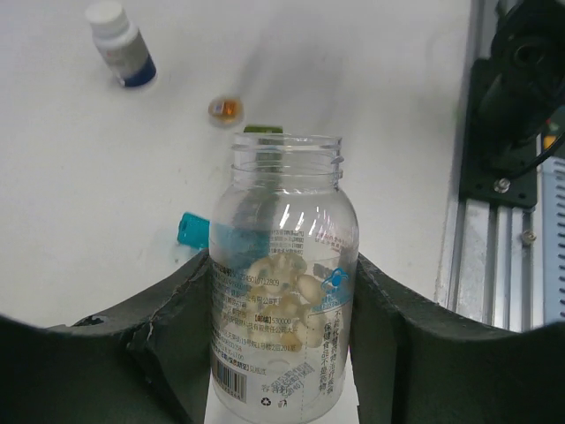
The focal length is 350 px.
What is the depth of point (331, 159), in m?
0.106
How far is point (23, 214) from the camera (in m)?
0.351
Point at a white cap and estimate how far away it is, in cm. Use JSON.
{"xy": [107, 18], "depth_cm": 35.2}
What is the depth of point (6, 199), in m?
0.360
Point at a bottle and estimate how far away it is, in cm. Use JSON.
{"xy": [285, 230], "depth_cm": 10.0}
